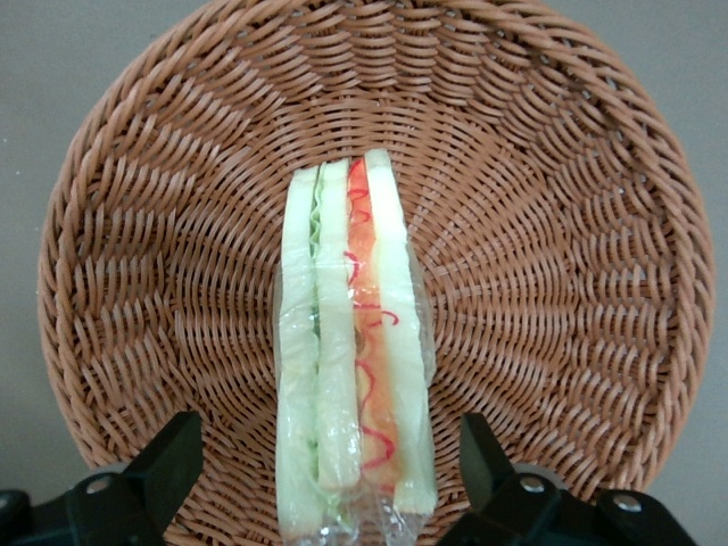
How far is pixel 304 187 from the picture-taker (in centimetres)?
19.1

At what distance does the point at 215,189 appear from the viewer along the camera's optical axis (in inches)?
8.90

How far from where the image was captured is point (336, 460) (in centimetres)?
13.1

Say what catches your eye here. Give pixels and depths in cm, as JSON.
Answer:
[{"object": "sandwich", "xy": [354, 354], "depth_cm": 14.6}]

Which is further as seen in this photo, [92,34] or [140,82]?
[92,34]

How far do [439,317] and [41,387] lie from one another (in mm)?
233

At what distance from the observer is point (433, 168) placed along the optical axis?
8.81 inches

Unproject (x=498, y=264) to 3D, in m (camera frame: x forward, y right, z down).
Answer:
(0.229, 0.068, -0.008)

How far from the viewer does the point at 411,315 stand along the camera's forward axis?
0.154m

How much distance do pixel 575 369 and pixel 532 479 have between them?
0.149m

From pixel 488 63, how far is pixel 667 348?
14.9 cm

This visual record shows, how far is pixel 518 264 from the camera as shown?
228mm

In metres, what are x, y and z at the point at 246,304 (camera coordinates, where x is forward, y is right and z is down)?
(0.236, -0.065, 0.014)

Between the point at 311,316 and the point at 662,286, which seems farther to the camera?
the point at 662,286

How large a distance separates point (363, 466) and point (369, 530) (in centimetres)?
1.9

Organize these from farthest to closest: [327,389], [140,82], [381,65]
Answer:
[381,65] > [140,82] > [327,389]

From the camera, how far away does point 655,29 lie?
228 mm

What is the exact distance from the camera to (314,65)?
0.662 ft
